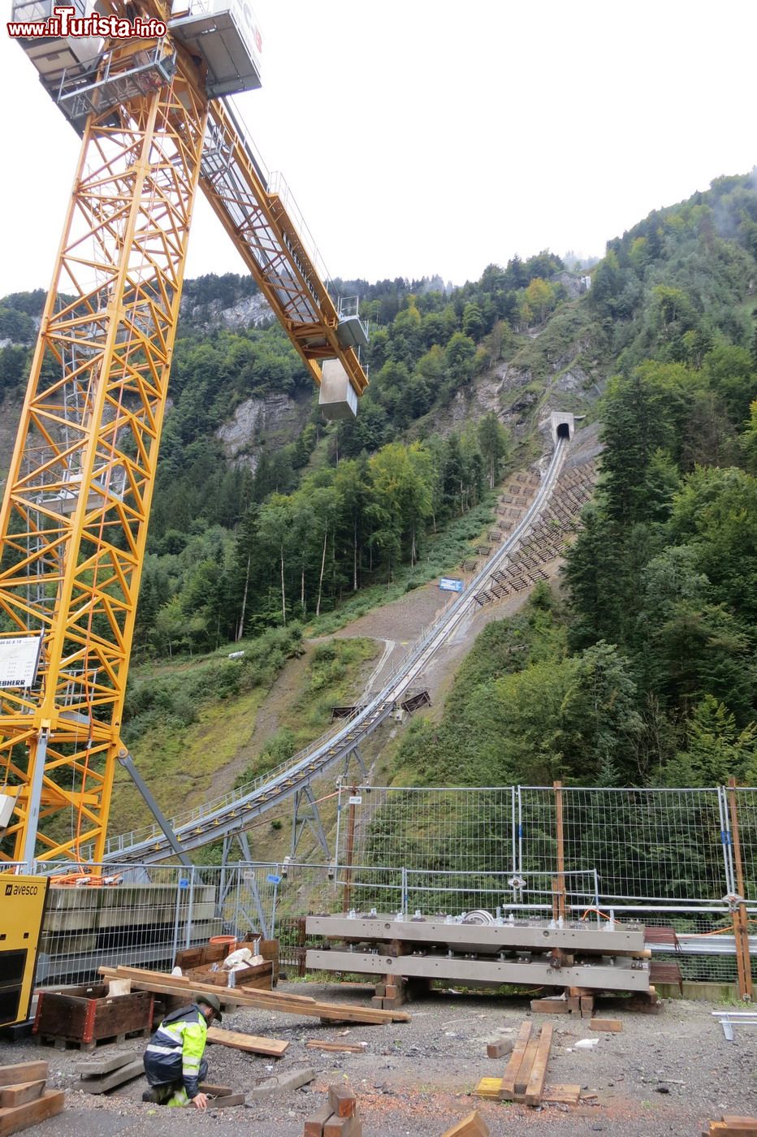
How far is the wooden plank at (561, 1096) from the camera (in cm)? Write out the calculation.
Opposite edges: (542, 1094), (581, 1097)
Real size ≈ 26.6 cm
Size in the image = √((581 − 542)² + (1097 − 1094)²) = 39 px
Focal length ≈ 780 px
Distance = focal length × real size ÷ size in the image = 780 × 26.6 ÷ 39 = 532.0 cm
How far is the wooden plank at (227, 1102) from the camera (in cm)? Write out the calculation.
Opposite edges: (208, 1103), (245, 1099)
Real size ≈ 25.7 cm
Size in the image = √((245 − 208)² + (1103 − 1099)²) = 37 px
Distance = focal length × real size ÷ size in the image = 780 × 25.7 ÷ 37 = 541.8 cm
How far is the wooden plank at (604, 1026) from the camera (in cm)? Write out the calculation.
Opposite edges: (589, 1024), (622, 1027)
Real size ≈ 33.2 cm
Size in the image = √((622 − 589)² + (1027 − 1024)²) = 33 px
Distance = focal length × real size ÷ size in the image = 780 × 33.2 ÷ 33 = 784.7 cm
